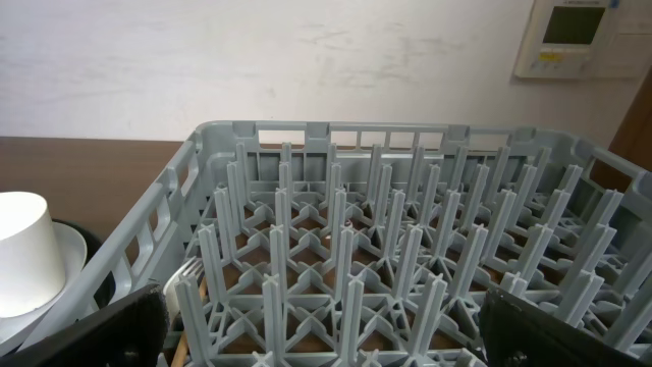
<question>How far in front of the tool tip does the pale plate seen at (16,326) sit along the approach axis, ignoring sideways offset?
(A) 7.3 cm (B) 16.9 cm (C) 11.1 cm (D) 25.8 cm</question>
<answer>(C) 11.1 cm</answer>
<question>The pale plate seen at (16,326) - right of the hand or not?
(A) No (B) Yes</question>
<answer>(A) No</answer>
